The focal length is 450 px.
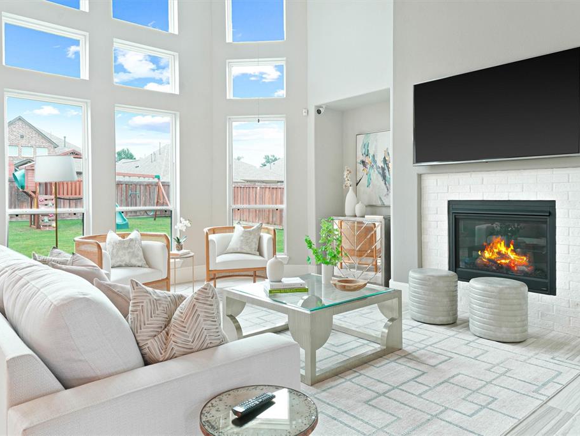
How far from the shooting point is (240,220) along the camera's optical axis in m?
6.48

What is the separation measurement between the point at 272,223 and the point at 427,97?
112 inches

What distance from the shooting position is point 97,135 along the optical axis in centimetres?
532

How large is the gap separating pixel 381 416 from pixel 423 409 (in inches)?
10.3

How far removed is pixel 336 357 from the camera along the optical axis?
128 inches

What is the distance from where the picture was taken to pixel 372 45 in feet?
17.3

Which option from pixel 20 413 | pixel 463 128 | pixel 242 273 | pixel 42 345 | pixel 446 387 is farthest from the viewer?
pixel 242 273

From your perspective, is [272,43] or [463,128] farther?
[272,43]

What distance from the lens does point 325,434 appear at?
2198 mm

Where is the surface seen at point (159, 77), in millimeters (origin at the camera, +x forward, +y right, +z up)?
(5940, -1743, 1875)

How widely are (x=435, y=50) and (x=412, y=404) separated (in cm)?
352

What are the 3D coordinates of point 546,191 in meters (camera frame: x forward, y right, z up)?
(3.88, 2.22, 0.23)

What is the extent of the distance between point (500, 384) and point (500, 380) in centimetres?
8

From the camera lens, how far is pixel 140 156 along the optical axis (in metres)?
5.78

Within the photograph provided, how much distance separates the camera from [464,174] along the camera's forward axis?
14.6 feet

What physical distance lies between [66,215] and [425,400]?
4469mm

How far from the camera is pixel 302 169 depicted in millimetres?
6331

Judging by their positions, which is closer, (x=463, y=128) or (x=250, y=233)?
(x=463, y=128)

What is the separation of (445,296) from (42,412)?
3540mm

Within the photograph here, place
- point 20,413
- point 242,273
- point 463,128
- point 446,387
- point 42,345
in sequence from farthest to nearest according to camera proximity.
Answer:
1. point 242,273
2. point 463,128
3. point 446,387
4. point 42,345
5. point 20,413

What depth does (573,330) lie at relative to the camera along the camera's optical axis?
3742 mm

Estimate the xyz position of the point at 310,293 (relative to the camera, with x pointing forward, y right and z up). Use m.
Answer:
(3.31, 0.15, -0.56)

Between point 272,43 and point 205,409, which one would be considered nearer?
point 205,409
